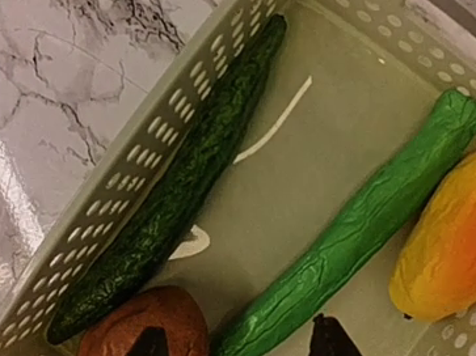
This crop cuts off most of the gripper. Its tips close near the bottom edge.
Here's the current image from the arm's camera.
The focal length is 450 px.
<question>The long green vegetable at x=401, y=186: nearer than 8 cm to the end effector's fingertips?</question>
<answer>Nope</answer>
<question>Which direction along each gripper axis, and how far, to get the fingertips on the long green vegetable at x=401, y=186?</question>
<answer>8.9 cm to the right / 4.2 cm down / 12.3 cm forward</answer>
